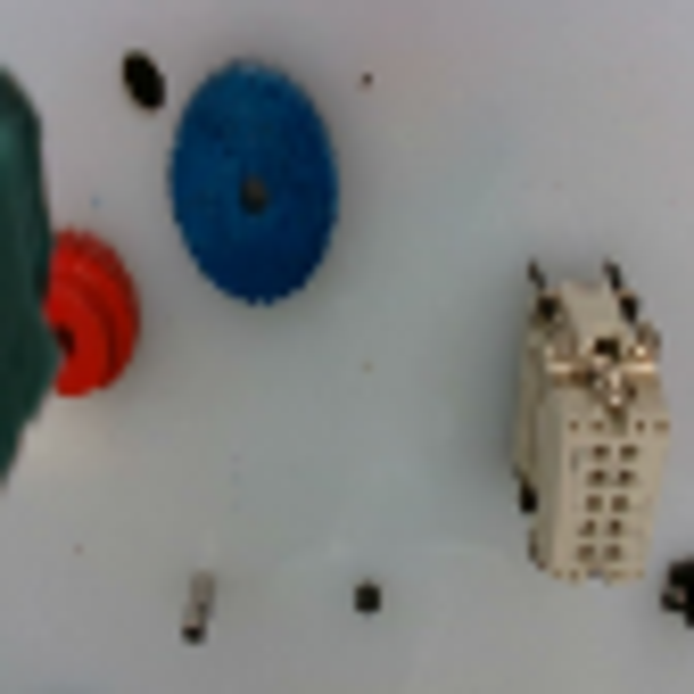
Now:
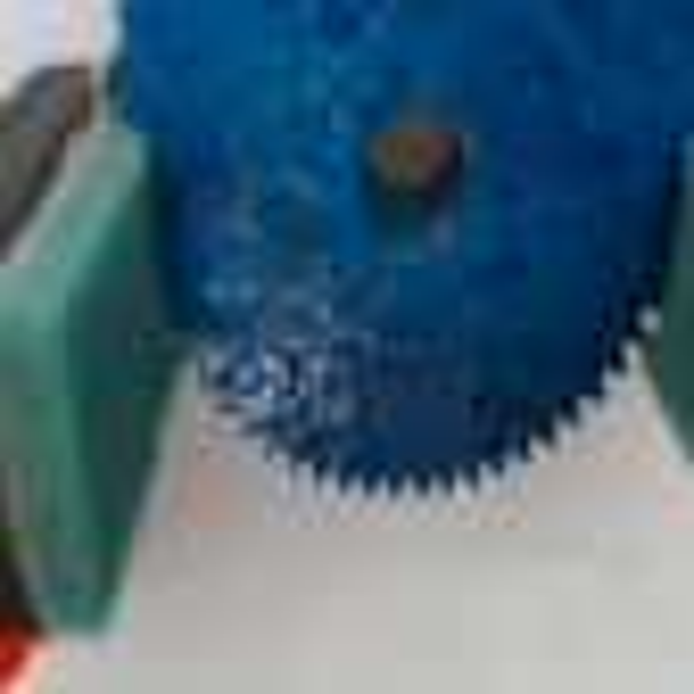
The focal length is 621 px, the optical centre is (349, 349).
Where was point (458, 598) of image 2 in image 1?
out of view
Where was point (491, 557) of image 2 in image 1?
out of view
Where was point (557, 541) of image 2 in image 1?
out of view
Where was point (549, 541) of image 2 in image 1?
out of view
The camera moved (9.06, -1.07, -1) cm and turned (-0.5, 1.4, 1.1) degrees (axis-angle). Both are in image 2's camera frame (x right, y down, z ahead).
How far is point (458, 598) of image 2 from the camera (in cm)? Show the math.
Match in image 1: out of view, so can't triangulate
Depth: about 20.1 cm
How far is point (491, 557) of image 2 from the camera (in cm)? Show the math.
Match in image 1: out of view, so can't triangulate
Depth: about 19.5 cm
